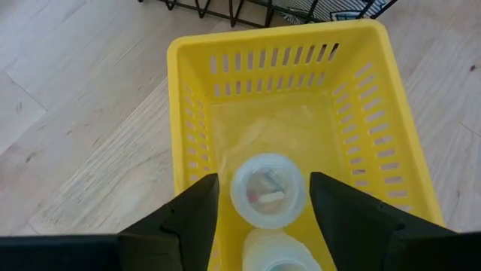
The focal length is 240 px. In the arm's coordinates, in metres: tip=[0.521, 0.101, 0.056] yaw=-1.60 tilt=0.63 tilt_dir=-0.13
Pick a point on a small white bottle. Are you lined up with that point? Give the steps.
Small white bottle: at (268, 190)
Where the gripper would land if lowered straight down: (257, 186)
Gap right in the image ≈ 0.007 m
Gap up in the image ≈ -0.002 m
Image right, in the arm's axes = (cos(yaw), sin(yaw)) = (cos(-1.60), sin(-1.60)) = (-0.029, -1.000)
Image up, in the arm's axes = (-sin(yaw), cos(yaw)) = (1.000, -0.029)
Move = gap right × image right + gap up × image up = 0.007 × (-0.029, -1.000) + (-0.002) × (1.000, -0.029) = (-0.002, -0.007) m
Goal = tip + move = (0.521, 0.101) + (-0.002, -0.007) = (0.519, 0.094) m
Length of the move = √((-0.002)² + (-0.007)²) = 0.007 m
Lined up (within 0.02 m)? 0.007 < 0.02, so yes
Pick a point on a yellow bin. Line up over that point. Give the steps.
Yellow bin: at (192, 143)
Where the gripper would land if lowered straight down: (257, 186)
Gap right in the image ≈ -0.035 m
Gap up in the image ≈ 0.019 m
Image right, in the arm's axes = (cos(yaw), sin(yaw)) = (cos(-1.60), sin(-1.60)) = (-0.029, -1.000)
Image up, in the arm's axes = (-sin(yaw), cos(yaw)) = (1.000, -0.029)
Move = gap right × image right + gap up × image up = -0.035 × (-0.029, -1.000) + 0.019 × (1.000, -0.029) = (0.020, 0.034) m
Goal = tip + move = (0.521, 0.101) + (0.020, 0.034) = (0.541, 0.135) m
Length of the move = √(0.020² + 0.034²) = 0.039 m
Lined up already (within 0.02 m)? 0.039 ≥ 0.02, so no
